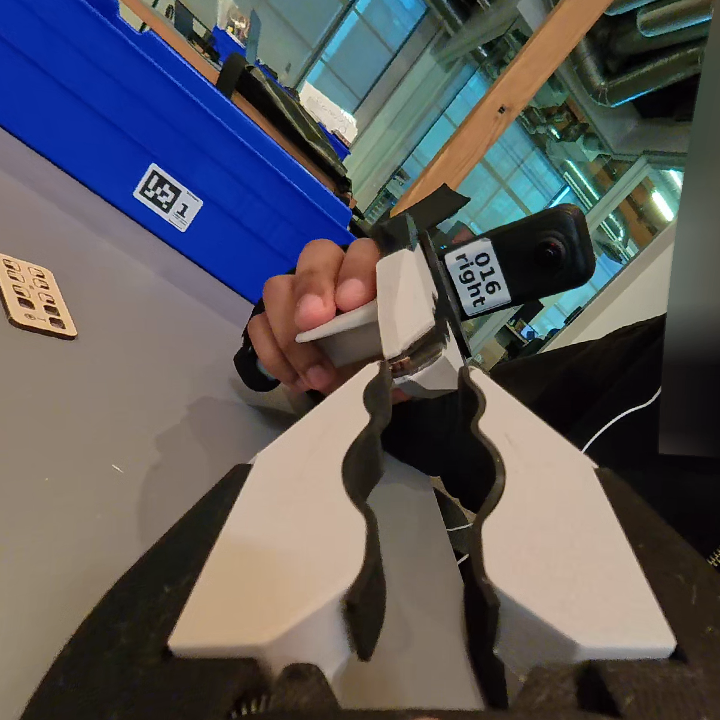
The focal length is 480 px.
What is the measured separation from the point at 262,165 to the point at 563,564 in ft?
1.27

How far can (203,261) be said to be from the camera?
0.44 metres

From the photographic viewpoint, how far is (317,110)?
8.329 ft

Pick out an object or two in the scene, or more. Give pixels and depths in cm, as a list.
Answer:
- small rectangular punched wooden card [32, 295]: 25.6 cm
- blue plastic bin [108, 95]: 38.3 cm
- grey table [15, 468]: 17.6 cm

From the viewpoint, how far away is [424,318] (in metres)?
0.17

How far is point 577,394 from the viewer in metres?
0.37

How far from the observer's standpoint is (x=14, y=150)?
0.38 meters

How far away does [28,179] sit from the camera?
35.9 cm

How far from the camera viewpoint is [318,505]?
85 millimetres

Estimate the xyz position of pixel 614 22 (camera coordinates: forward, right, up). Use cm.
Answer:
(333.7, 175.8, 224.3)

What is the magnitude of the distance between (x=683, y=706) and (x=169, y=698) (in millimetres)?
62

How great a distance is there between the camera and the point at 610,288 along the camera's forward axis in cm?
300.4

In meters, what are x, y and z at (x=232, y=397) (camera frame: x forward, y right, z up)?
(0.304, -0.072, -0.026)

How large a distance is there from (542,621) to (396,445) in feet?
1.11

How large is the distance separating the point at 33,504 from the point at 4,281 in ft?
0.41
